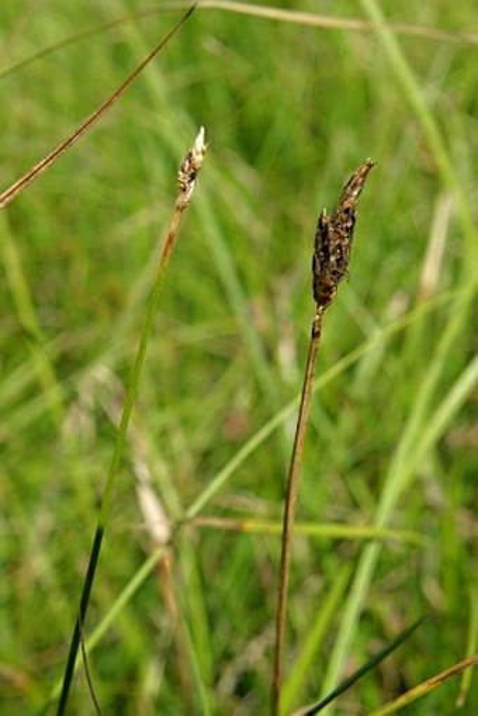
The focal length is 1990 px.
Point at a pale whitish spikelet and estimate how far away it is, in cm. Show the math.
Position in the image: (190, 169)
Edge pixels: (180, 208), (203, 127)
Apparent size = sqrt((203 - 180)**2 + (208 - 127)**2) = 84 px
Actual size ~ 1.1 cm
Depth = focal length * actual size / apparent size = 1990 * 1.1 / 84 = 26.1 cm
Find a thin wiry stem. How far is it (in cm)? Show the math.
Position in the image: (132, 388)
Edge pixels: (56, 713), (200, 131)
Apparent size = sqrt((200 - 56)**2 + (713 - 131)**2) = 600 px
Actual size ~ 7.8 cm
Depth = focal length * actual size / apparent size = 1990 * 7.8 / 600 = 25.9 cm
